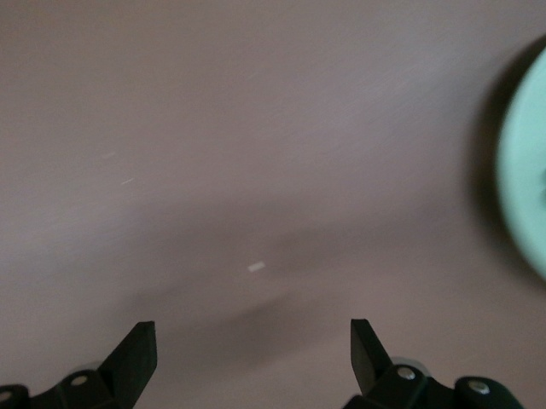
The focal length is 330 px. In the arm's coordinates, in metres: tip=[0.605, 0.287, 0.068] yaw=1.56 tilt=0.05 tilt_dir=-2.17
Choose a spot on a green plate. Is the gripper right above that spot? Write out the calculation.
Green plate: at (522, 144)
Spot straight below the gripper: (262, 281)
Offset right in the picture ≈ 0.174 m
Offset up in the picture ≈ 0.094 m
Picture right, in the arm's axes = (cos(yaw), sin(yaw)) = (cos(1.56), sin(1.56)) = (0.011, 1.000)
Picture up, in the arm's axes = (-sin(yaw), cos(yaw)) = (-1.000, 0.011)
Move = offset right · picture right + offset up · picture up = 0.174 · (0.011, 1.000) + 0.094 · (-1.000, 0.011) = (-0.092, 0.175) m
Goal = tip + move = (0.605, 0.287) + (-0.092, 0.175) = (0.513, 0.462) m
Length of the move = √((-0.092)² + 0.175²) = 0.198 m
Lined up (within 0.02 m)? 0.198 ≥ 0.02, so no
